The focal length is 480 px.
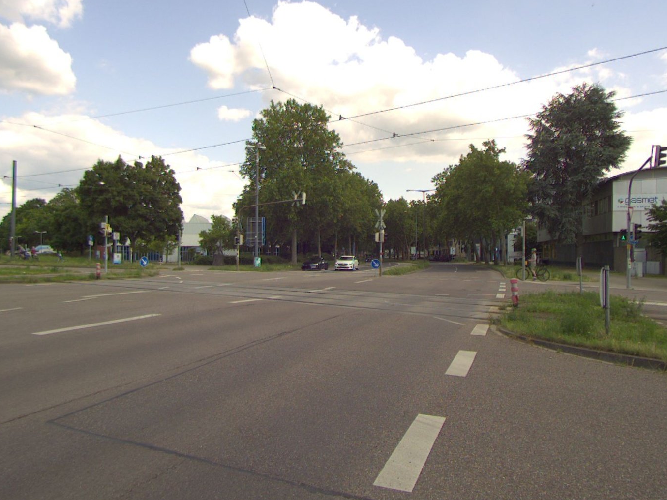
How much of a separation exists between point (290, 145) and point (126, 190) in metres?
19.2

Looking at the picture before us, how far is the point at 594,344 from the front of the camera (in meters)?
6.98

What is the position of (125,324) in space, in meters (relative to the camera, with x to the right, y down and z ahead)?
(-3.88, 1.32, 8.85)

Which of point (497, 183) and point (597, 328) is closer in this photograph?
point (597, 328)

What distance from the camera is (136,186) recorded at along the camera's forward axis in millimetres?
54121

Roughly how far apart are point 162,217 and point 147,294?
149 ft

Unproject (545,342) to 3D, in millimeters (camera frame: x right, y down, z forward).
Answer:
(3233, 1358, 7567)

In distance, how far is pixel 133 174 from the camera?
54655 millimetres

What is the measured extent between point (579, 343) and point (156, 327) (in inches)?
271

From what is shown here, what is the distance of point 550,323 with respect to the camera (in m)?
8.43

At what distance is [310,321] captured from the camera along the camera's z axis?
30.7 feet

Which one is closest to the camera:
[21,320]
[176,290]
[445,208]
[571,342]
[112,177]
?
[571,342]

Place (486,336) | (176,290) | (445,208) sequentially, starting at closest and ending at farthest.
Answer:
1. (486,336)
2. (176,290)
3. (445,208)

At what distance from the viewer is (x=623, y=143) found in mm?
49014

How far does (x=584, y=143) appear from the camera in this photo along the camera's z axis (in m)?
47.2

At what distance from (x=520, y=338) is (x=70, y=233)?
81.7 metres

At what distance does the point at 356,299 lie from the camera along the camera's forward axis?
14227 millimetres

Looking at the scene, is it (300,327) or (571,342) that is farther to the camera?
(300,327)

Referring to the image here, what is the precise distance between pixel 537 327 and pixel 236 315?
5723 mm

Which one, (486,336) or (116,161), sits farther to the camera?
(116,161)

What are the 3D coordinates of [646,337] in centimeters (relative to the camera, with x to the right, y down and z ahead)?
(503, 134, 805)

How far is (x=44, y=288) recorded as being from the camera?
641 inches

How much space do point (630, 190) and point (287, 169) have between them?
33.0m
